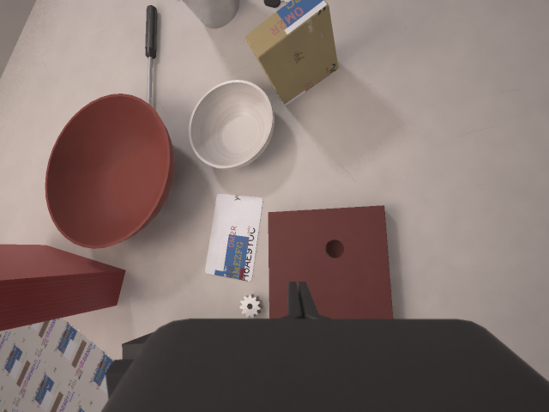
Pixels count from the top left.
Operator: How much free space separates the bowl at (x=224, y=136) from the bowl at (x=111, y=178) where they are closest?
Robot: 1.8 centimeters.
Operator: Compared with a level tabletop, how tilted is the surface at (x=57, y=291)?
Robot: 90°.
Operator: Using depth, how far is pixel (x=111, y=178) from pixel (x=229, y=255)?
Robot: 18.7 centimeters.
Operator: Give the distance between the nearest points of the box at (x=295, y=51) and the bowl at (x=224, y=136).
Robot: 1.0 centimeters.
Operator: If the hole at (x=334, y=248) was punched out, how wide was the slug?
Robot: 1.6 centimeters.
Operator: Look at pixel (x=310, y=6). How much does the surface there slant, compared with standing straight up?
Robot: 90°.
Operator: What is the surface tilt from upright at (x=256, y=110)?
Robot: 61°.
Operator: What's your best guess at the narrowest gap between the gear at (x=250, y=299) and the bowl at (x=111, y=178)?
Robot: 11.9 centimeters.
